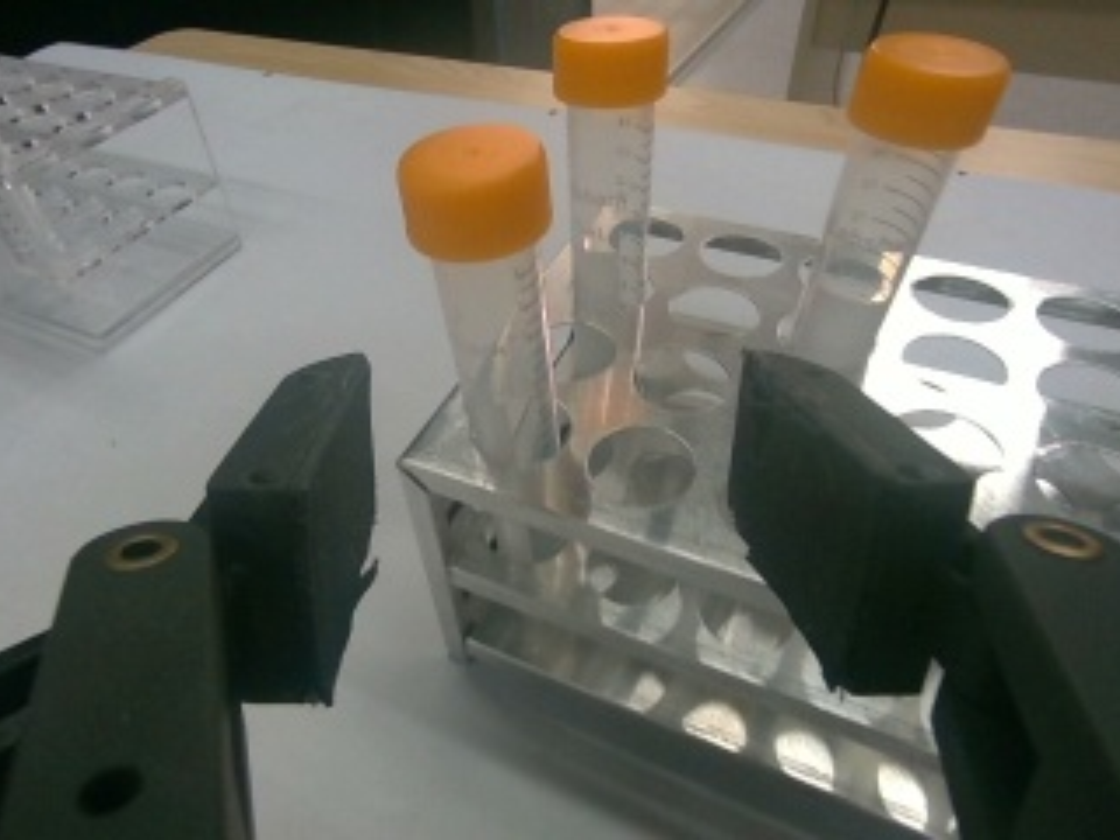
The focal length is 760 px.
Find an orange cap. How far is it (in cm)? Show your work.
Pixel: (929, 82)
Endpoints: (861, 68), (991, 111)
Apparent span = sqrt((991 - 861)^2 + (111 - 68)^2) = 137 px
Real span: about 2.0 cm
Depth = focal length * real span / apparent span = 760 * 2.0 / 137 = 11.1 cm
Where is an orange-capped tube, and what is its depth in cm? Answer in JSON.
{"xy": [470, 169], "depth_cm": 10.1}
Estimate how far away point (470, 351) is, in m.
0.12
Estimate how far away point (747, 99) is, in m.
0.45
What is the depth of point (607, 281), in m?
0.16
